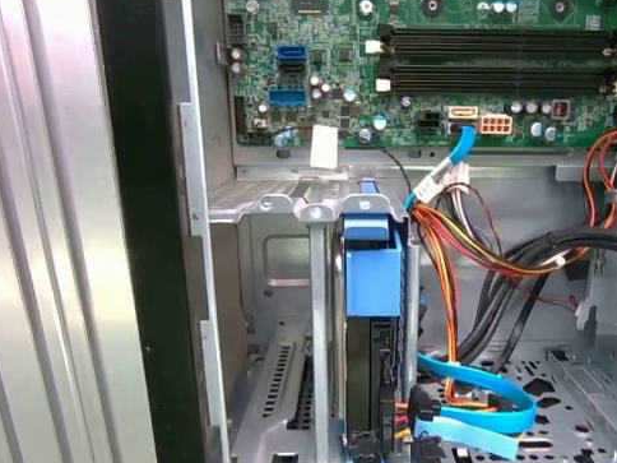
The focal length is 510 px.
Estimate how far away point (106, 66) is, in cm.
15.7
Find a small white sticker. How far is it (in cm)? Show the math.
Position in the image: (324, 135)
Edges: (323, 167), (325, 126)
Apparent span = sqrt((325 - 323)^2 + (167 - 126)^2) = 41 px
Real span: about 2.3 cm
Depth = focal length * real span / apparent span = 510 * 2.3 / 41 = 28.6 cm
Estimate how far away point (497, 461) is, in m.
0.26
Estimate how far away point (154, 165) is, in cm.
16.6
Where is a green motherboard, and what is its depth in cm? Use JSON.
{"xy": [398, 55], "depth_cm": 29.7}
